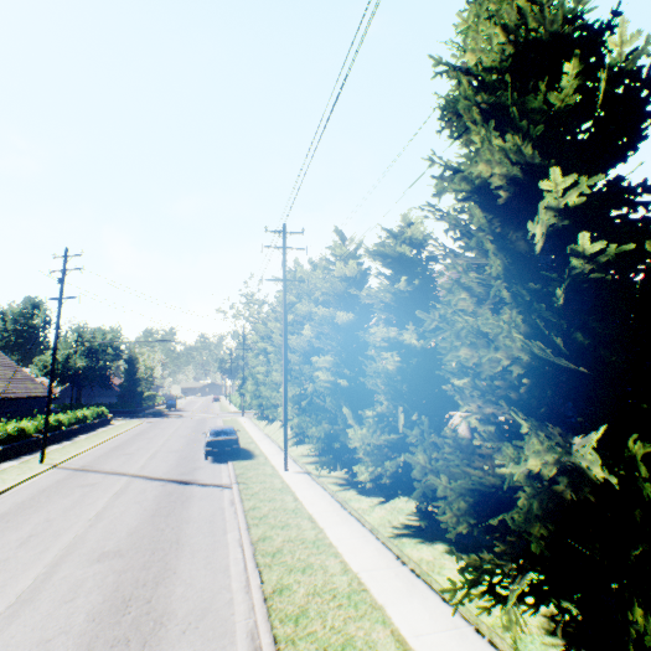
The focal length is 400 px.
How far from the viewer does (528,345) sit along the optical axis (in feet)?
19.1

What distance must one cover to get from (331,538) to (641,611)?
22.9ft

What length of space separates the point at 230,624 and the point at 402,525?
6.00 metres

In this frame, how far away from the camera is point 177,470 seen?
19247 mm

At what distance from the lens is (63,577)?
28.0 ft

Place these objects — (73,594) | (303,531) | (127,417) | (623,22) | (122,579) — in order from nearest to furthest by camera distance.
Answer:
(623,22)
(73,594)
(122,579)
(303,531)
(127,417)

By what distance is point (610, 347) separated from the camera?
5.80 m

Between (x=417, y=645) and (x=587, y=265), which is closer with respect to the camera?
(x=587, y=265)

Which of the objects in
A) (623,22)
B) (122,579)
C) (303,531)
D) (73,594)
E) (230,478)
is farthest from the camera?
(230,478)

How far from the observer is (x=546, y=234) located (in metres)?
6.97

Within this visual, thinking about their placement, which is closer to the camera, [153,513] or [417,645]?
[417,645]

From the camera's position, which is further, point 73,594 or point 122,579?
point 122,579

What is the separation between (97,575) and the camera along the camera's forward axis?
8.60 m

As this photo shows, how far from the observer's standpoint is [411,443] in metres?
11.0

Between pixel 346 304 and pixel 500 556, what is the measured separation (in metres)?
10.2

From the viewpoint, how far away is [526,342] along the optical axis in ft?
19.0

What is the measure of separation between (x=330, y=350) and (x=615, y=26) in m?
13.5

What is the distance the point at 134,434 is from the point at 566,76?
37186 millimetres

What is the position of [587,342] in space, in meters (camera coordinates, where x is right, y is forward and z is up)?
(3.80, 5.98, -0.23)

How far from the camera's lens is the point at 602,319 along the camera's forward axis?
5417mm

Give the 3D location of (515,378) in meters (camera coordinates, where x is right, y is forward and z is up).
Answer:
(3.02, 6.55, -0.83)

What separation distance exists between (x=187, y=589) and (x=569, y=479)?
23.6 feet

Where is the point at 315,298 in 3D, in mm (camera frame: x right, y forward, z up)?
(-592, 22236, 1578)
